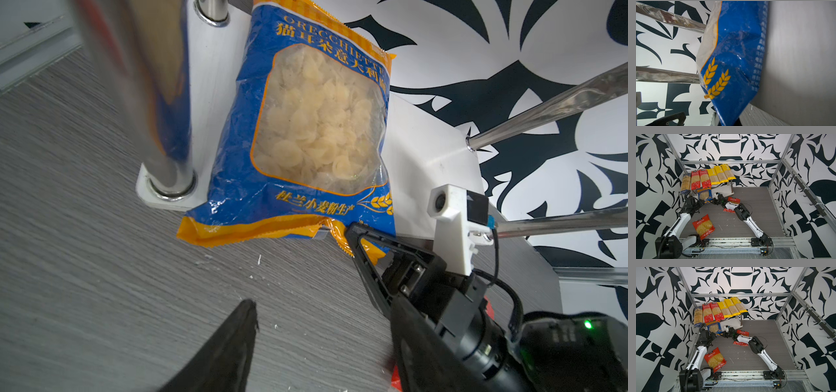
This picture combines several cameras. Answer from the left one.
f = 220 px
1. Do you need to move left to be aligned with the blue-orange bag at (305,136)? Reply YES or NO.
YES
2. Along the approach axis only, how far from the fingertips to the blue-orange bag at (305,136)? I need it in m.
0.122
